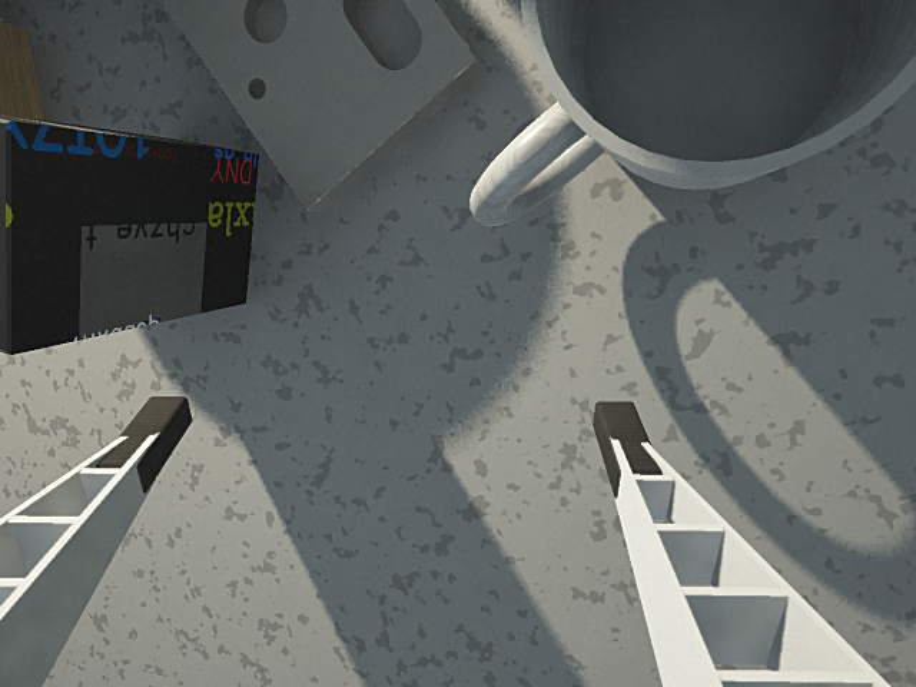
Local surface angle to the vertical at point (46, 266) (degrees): 0°
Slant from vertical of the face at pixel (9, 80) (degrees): 0°
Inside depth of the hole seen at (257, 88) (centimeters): 0.4 cm
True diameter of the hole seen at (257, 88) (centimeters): 0.7 cm
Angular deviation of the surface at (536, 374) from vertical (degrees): 90°
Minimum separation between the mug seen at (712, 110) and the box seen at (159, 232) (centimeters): 10.2 cm
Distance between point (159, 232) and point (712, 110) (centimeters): 17.8 cm
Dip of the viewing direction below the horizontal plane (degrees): 69°
